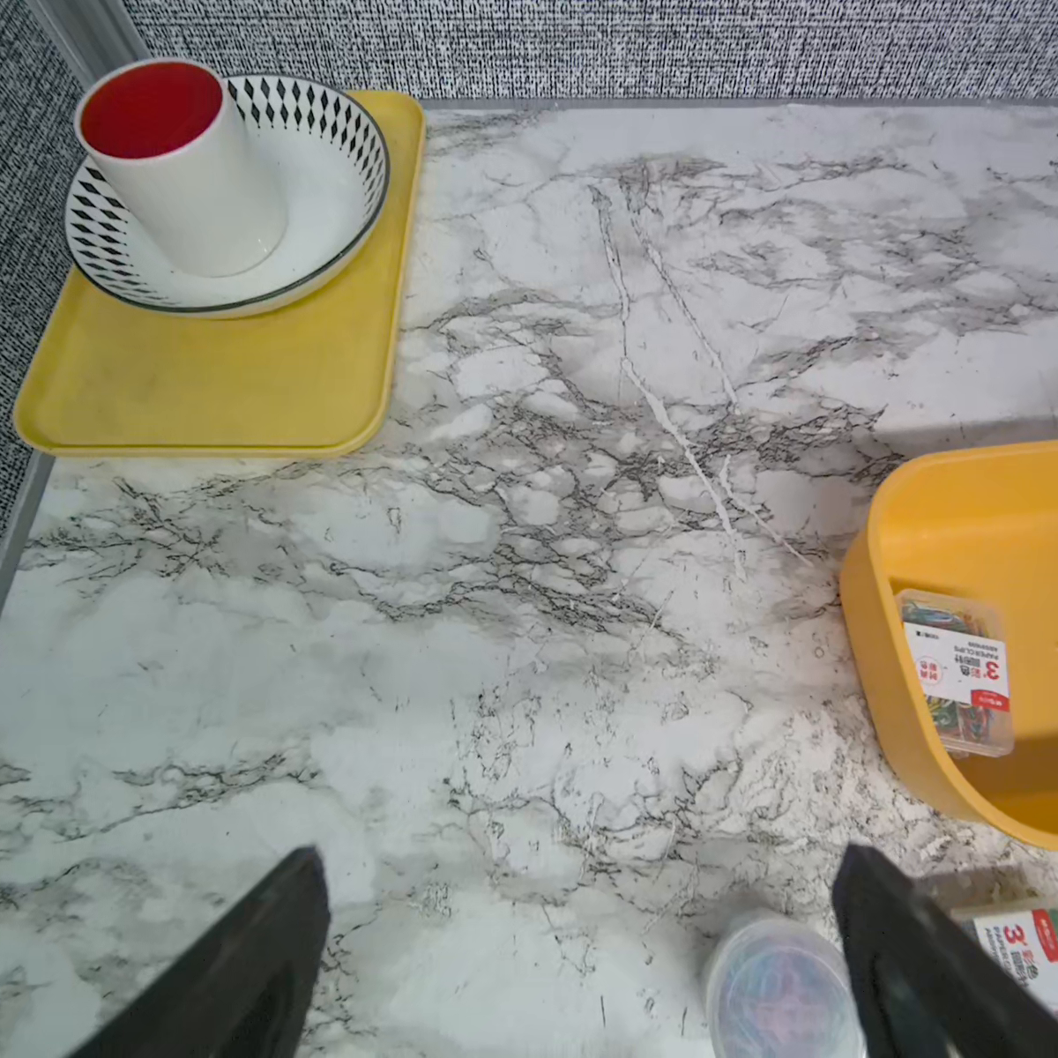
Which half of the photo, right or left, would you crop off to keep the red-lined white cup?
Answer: Right
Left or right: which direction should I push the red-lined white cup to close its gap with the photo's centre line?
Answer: Right
